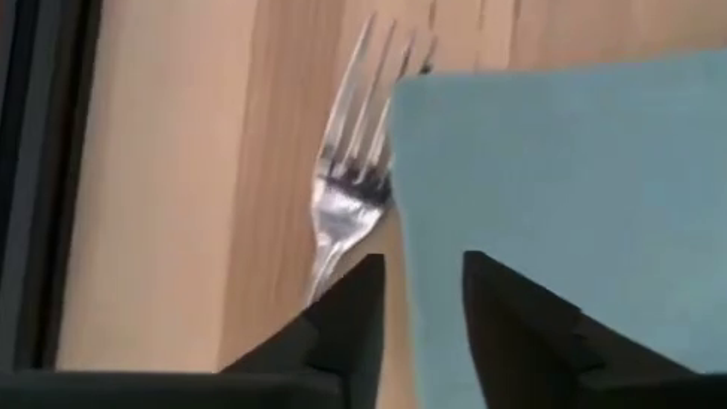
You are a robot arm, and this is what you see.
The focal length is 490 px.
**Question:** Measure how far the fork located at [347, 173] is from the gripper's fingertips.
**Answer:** Approximately 6.0 centimetres.

